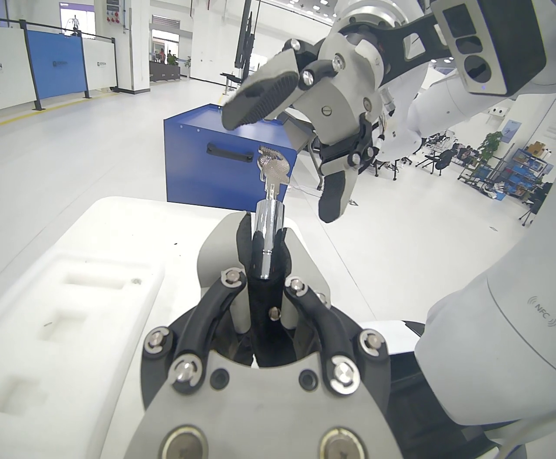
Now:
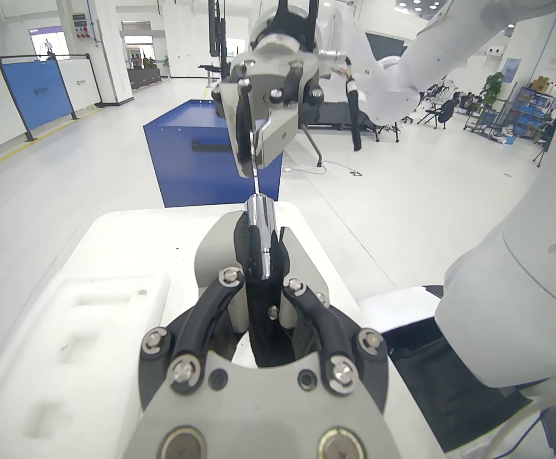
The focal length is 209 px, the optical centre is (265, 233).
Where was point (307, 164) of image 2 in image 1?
[308, 186]
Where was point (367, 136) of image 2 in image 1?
[367, 170]
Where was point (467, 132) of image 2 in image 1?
[461, 182]
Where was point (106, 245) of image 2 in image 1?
[104, 228]
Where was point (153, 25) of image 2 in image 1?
[182, 25]
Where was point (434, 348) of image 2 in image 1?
[406, 383]
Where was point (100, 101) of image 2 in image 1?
[116, 85]
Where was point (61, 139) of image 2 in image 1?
[69, 115]
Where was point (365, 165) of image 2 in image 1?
[362, 197]
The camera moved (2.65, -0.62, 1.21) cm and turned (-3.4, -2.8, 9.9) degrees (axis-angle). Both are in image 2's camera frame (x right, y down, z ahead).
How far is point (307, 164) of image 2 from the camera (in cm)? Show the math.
In image 1: (308, 186)
Lens distortion: small
With the camera's turn undone = (308, 186) rotated by (3.4, 2.8, -9.9) degrees = (309, 164)
Disparity in x = 309 - 307 = 2 px, too small to triangulate
Estimated depth ~ 258.0 cm
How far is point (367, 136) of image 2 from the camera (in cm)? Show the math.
In image 1: (367, 170)
Lens distortion: small
With the camera's turn undone = (367, 170) rotated by (3.4, 2.8, -9.9) degrees = (368, 136)
Disparity in x = 368 - 367 = 1 px, too small to triangulate
Estimated depth ~ 383.4 cm
